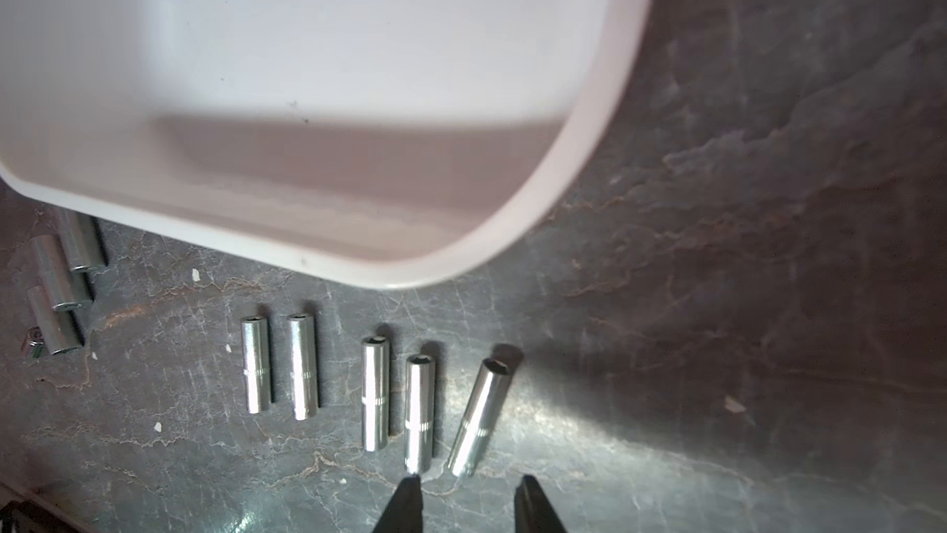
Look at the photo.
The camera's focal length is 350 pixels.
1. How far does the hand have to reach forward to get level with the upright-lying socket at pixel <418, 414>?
Approximately 4.8 cm.
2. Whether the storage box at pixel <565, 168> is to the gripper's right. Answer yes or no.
Yes.
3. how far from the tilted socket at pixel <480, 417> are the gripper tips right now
Approximately 4.2 cm.
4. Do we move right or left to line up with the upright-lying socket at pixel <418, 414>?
Left.
